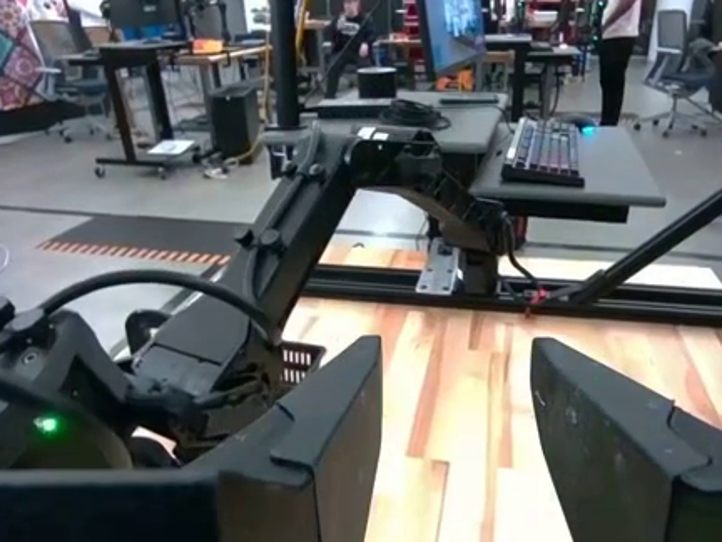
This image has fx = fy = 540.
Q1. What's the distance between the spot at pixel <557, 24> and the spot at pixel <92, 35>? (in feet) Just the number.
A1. 13.4

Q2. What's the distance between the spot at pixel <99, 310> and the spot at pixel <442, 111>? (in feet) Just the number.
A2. 6.5

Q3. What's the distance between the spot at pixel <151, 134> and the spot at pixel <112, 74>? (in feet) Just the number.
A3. 3.1

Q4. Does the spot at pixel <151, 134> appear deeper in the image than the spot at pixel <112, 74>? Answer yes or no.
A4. Yes

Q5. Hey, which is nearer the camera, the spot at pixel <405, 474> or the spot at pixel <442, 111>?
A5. spot at pixel <405, 474>

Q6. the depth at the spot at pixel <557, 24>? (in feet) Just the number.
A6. 13.6

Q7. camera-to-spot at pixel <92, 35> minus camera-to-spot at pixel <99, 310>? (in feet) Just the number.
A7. 8.2

